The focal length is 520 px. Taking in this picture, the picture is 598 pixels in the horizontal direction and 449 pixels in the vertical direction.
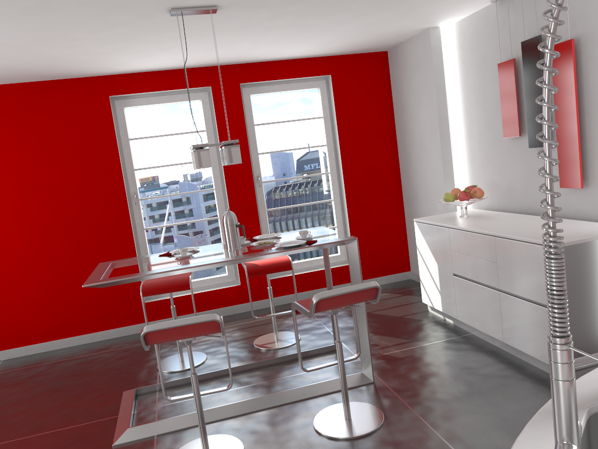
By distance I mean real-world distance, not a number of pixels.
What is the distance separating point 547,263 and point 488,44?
3.99 m

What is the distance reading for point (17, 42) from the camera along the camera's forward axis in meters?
3.60

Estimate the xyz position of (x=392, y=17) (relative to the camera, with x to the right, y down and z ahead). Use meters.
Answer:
(0.77, -1.71, 4.29)

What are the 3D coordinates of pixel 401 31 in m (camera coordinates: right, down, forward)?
(0.96, -1.81, 4.87)

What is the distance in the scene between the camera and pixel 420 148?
5.37m

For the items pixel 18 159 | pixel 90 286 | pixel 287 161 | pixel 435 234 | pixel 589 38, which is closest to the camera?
pixel 90 286

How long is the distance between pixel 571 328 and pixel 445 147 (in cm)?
237

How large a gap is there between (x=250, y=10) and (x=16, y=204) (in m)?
3.04

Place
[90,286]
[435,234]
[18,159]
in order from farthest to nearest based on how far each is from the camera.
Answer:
1. [18,159]
2. [435,234]
3. [90,286]

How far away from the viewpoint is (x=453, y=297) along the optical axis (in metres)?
4.24

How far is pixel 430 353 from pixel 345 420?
1107 millimetres

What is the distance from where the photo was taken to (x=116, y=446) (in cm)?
311

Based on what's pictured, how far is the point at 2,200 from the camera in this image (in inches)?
194

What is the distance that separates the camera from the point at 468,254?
3.91m

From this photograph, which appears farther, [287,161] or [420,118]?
[287,161]

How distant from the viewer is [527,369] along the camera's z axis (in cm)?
341

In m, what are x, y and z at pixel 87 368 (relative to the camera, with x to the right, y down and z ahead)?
(-1.84, 1.25, 4.50)

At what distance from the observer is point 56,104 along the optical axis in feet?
16.3

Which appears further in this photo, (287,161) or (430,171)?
(287,161)

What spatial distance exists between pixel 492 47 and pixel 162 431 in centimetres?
386

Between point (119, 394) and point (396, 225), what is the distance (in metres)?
3.48

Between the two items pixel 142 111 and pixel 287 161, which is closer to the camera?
pixel 142 111

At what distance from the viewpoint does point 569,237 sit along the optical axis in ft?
10.2
